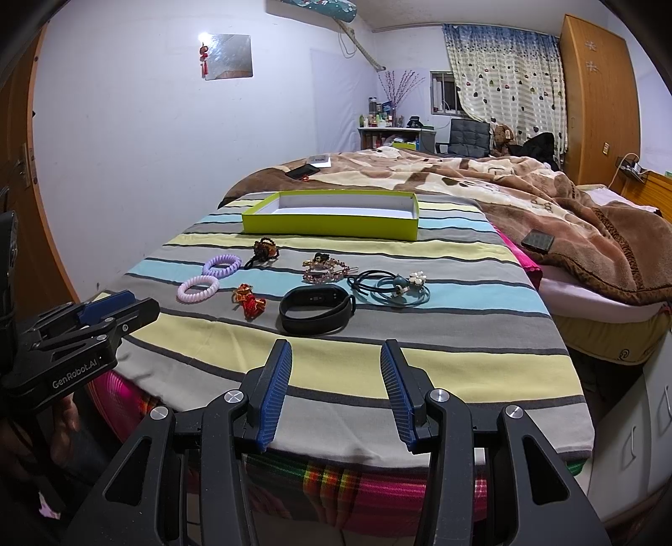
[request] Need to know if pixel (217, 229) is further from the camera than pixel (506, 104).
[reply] No
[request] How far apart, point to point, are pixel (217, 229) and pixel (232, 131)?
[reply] Looks like 1.49 m.
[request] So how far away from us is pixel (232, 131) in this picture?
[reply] 1.48 m, roughly.
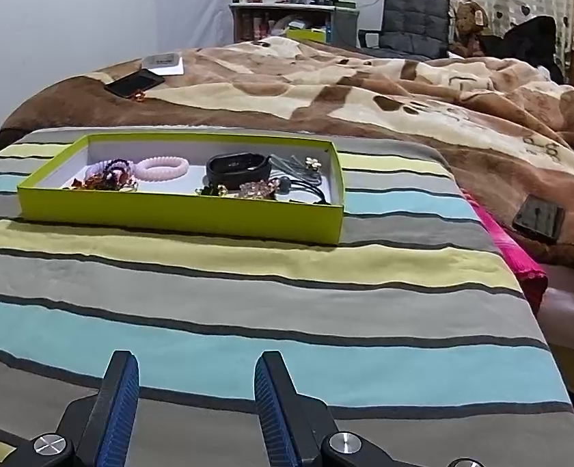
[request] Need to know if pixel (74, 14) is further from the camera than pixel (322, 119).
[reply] Yes
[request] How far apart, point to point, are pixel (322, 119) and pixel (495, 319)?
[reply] Looks like 0.63 m.
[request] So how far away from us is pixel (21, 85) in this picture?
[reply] 1.42 m, roughly.
